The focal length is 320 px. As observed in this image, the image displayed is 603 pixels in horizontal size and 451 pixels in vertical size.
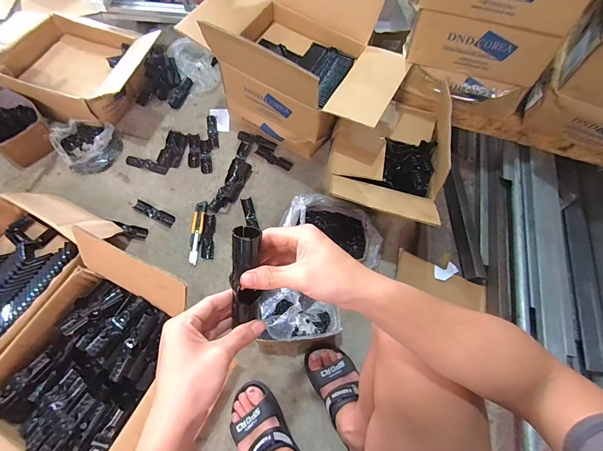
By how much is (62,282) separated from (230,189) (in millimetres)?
462

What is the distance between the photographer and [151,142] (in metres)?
1.01

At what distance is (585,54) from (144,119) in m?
1.21

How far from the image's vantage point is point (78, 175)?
0.95 m

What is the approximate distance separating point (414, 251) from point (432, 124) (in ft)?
1.23

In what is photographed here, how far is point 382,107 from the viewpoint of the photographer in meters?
0.78

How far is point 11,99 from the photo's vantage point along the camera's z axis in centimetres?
97.0

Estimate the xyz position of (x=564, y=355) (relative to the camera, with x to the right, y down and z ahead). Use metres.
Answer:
(0.620, 0.305, 0.744)

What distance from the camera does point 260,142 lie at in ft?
3.35

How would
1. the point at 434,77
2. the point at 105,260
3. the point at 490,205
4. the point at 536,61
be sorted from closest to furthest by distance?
the point at 105,260, the point at 536,61, the point at 434,77, the point at 490,205

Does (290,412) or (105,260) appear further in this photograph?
(290,412)

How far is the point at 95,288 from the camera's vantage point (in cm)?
72.1

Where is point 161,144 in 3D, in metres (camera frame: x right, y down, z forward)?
(-0.447, -0.258, 1.005)

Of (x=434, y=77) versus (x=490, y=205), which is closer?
(x=434, y=77)

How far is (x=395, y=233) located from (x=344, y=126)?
33.7 centimetres

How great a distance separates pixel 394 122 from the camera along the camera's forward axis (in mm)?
933

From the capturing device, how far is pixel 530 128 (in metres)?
0.90

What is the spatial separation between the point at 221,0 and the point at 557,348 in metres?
1.23

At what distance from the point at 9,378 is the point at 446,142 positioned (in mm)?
1053

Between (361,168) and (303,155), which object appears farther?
(303,155)

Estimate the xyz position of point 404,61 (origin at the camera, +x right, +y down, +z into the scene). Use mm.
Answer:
(269, -427, 824)

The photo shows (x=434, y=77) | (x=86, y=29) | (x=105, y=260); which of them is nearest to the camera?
(x=105, y=260)

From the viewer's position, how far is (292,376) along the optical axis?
0.76 meters
